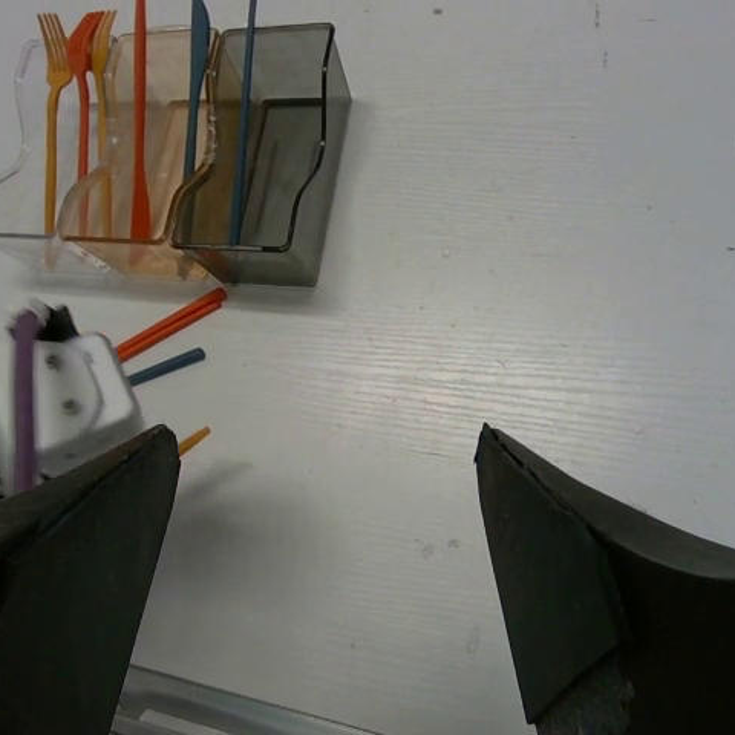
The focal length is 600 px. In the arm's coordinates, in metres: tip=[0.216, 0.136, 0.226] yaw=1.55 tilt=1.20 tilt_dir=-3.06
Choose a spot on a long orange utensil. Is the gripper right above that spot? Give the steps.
Long orange utensil: at (141, 198)
Where the gripper would land: (433, 512)
Error right in the picture ≈ -0.198 m
Error up in the picture ≈ 0.220 m
Picture right, in the arm's axes = (cos(yaw), sin(yaw)) = (cos(1.55), sin(1.55)) = (0.021, 1.000)
Picture up, in the arm's axes = (-sin(yaw), cos(yaw)) = (-1.000, 0.021)
Move = error right * picture right + error up * picture up = -0.198 * (0.021, 1.000) + 0.220 * (-1.000, 0.021) = (-0.224, -0.193) m
Goal = tip + move = (0.216, 0.136) + (-0.224, -0.193) = (-0.008, -0.057) m
Length of the move = sqrt((-0.224)^2 + (-0.193)^2) = 0.296 m
Lined up (within 0.02 m)? 0.296 >= 0.02, so no
